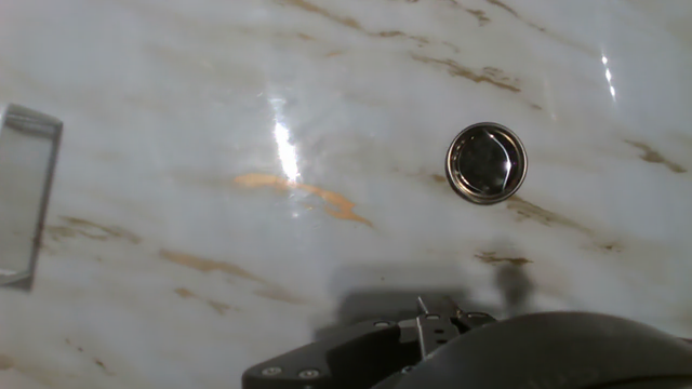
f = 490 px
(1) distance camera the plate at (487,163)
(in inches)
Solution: 14.7 inches
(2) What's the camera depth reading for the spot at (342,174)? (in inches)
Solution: 14.6 inches
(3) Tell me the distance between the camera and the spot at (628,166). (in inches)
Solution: 15.3 inches
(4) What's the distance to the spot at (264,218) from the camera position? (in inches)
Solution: 14.3 inches
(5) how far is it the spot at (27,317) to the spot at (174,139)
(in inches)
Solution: 6.3 inches
